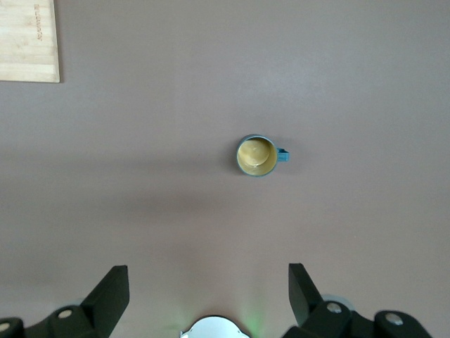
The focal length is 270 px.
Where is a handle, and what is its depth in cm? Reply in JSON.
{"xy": [283, 155], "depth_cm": 59.9}
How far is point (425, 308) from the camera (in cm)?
69.1
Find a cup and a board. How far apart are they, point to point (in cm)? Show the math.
Cup: pixel (258, 156), depth ≈ 63.0 cm
Board: pixel (29, 45), depth ≈ 59.1 cm
Gap across the image ≈ 56.1 cm
Depth gap = 63.0 - 59.1 = 3.9 cm
Straight-line distance = sqrt(gap across the image^2 + depth gap^2) = sqrt(56.1^2 + 3.9^2) = 56.2 cm
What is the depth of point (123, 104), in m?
0.620
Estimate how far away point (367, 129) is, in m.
0.608
